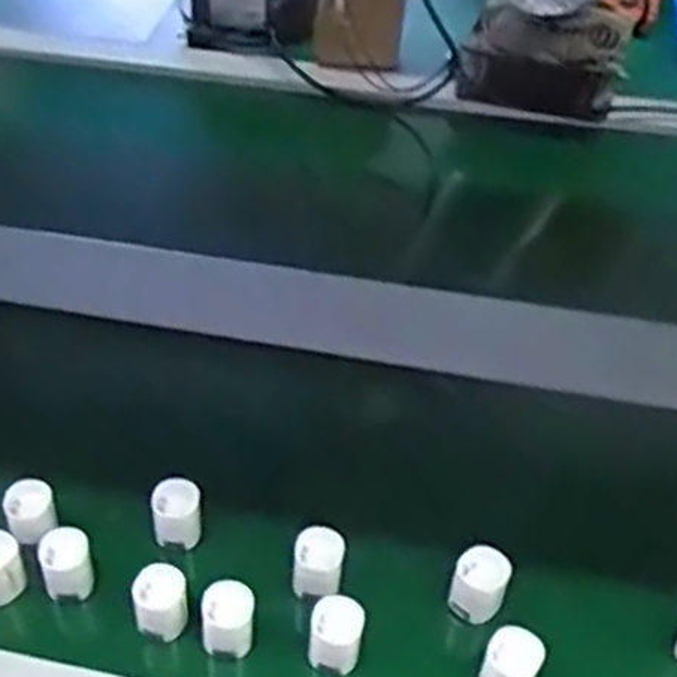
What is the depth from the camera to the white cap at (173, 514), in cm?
62.0
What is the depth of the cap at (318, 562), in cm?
58.9
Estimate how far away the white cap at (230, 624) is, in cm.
56.6
